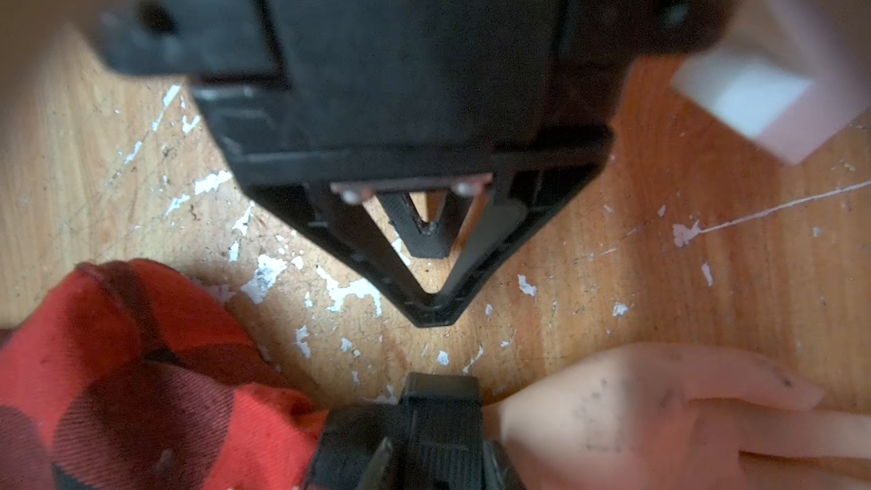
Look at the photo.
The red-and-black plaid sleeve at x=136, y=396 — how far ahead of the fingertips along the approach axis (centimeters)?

1.9cm

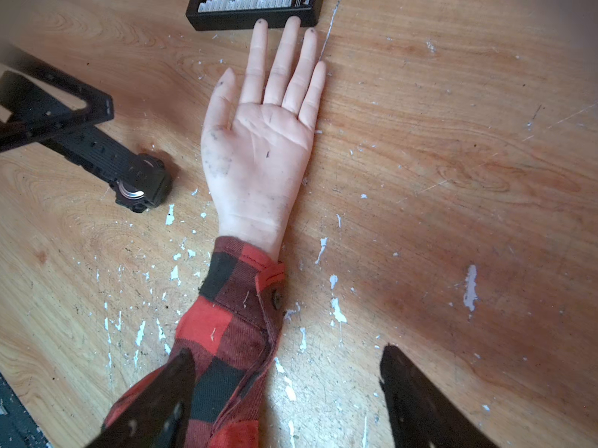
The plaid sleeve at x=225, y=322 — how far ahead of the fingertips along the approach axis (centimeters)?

5.1cm

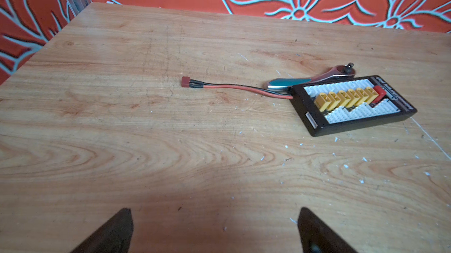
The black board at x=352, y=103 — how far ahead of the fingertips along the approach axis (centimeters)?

13.2cm

